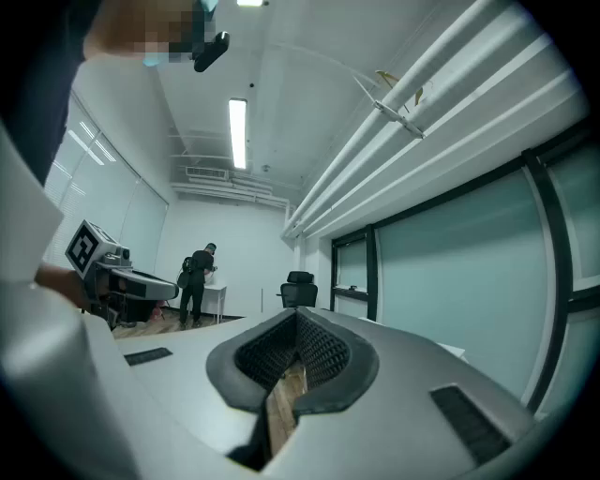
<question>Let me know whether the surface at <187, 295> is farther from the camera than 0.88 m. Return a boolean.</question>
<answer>true</answer>
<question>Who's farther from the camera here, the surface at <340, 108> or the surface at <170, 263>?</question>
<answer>surface at <170, 263></answer>
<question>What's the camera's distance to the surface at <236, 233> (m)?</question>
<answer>3.24</answer>
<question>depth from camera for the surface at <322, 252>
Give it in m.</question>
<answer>2.54</answer>
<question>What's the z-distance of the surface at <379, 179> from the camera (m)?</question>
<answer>1.19</answer>
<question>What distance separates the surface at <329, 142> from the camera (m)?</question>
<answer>2.22</answer>
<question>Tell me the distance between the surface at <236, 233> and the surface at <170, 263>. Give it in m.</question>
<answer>1.74</answer>
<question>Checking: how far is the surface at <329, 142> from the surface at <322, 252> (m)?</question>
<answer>2.00</answer>
